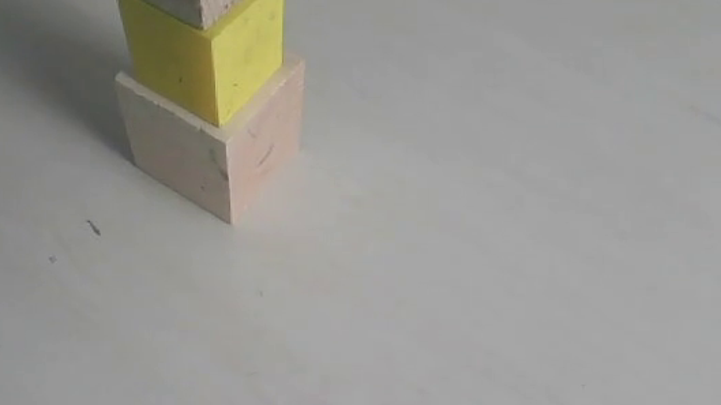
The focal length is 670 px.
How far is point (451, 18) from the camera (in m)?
0.536
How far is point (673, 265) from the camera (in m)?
0.439
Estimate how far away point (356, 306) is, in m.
0.411
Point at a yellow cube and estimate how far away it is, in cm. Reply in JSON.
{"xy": [213, 70], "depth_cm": 33.2}
